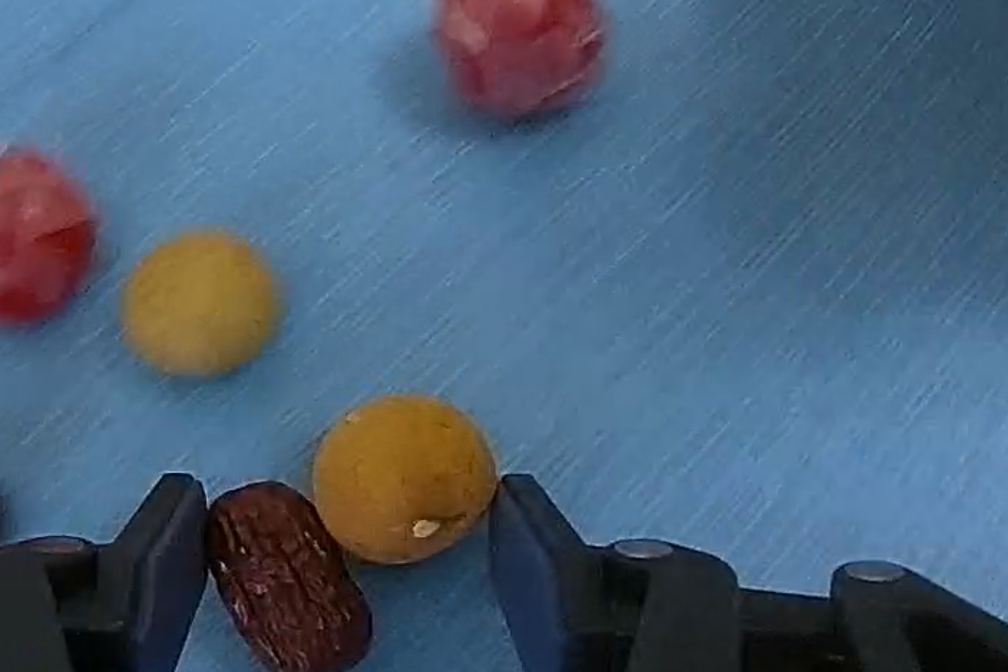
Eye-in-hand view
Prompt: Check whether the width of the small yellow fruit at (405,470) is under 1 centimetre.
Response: Nope

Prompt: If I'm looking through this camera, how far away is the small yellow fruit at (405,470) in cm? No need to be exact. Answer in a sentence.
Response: From where the picture was taken, the small yellow fruit at (405,470) is about 15 centimetres away.

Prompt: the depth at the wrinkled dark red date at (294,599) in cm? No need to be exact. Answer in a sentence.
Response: The z-distance from the camera to the wrinkled dark red date at (294,599) is 14 centimetres.

